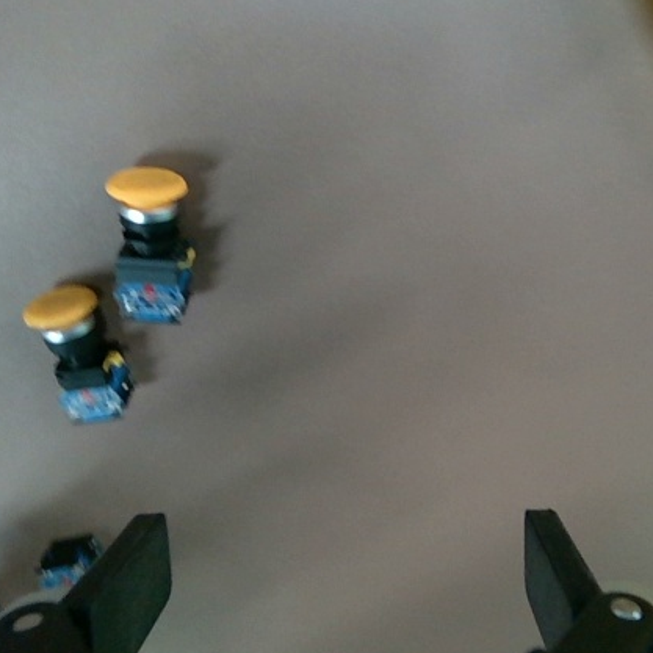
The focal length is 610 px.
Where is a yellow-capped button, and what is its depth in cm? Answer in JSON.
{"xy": [138, 187], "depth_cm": 30.1}
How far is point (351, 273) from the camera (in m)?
0.361
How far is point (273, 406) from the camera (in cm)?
40.4
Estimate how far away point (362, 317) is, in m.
0.376
